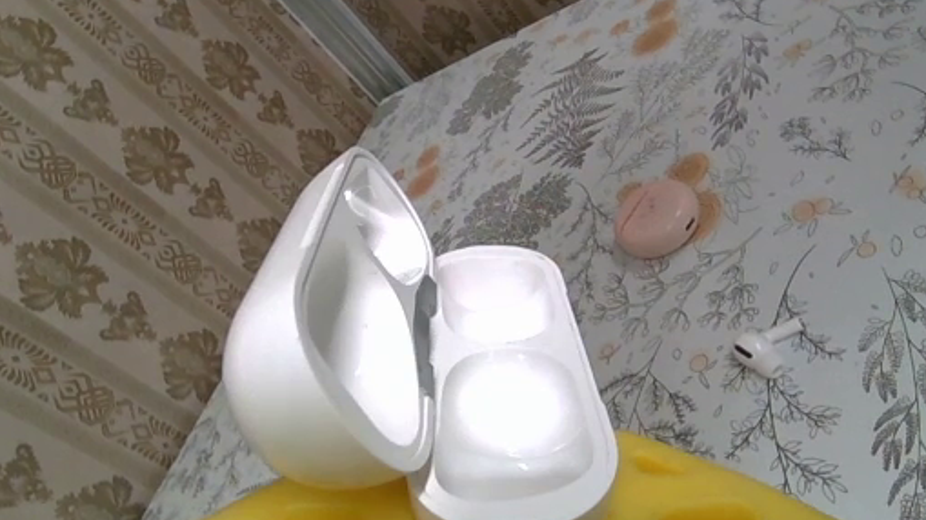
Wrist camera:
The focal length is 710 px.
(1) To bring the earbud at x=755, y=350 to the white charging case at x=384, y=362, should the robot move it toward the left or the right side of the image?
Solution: left
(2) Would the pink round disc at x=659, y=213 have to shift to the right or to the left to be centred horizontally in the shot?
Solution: left
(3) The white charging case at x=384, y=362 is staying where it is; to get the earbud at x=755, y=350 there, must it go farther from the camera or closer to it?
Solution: closer
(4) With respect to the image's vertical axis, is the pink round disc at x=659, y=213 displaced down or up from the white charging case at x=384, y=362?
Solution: up
